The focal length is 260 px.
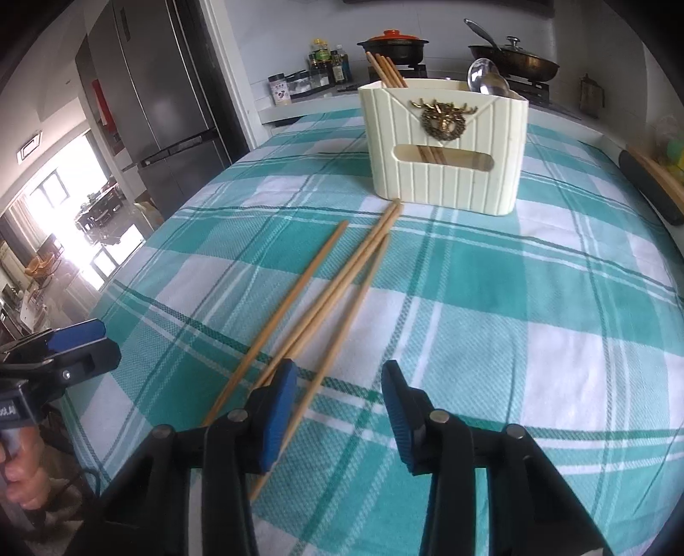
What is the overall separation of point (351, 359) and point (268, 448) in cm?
9.7

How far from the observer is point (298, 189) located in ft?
1.07

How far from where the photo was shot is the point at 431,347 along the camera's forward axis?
15.7cm

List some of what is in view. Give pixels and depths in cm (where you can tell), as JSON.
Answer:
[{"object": "metal spoon", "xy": [487, 78]}, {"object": "holder", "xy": [444, 145], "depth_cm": 19.3}, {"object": "loose chopsticks", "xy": [338, 291], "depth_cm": 19.7}]

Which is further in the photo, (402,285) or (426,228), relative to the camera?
(426,228)

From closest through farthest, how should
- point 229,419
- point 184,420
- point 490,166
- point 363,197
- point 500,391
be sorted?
point 229,419 → point 500,391 → point 184,420 → point 490,166 → point 363,197

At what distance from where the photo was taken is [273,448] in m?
0.07

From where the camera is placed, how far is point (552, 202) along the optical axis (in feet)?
0.74

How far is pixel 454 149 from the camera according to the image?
7.86 inches

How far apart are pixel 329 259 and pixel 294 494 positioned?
0.18m

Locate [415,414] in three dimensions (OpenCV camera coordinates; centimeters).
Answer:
(2.6, 4.0, 7.9)

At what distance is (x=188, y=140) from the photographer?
2.622 feet

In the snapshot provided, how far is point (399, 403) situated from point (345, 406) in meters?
0.06

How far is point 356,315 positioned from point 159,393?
0.569 feet

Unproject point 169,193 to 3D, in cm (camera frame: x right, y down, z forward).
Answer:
(-91.6, -55.7, 113.7)

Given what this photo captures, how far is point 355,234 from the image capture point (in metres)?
0.24

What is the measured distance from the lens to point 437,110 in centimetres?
16.9

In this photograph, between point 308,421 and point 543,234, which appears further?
point 543,234
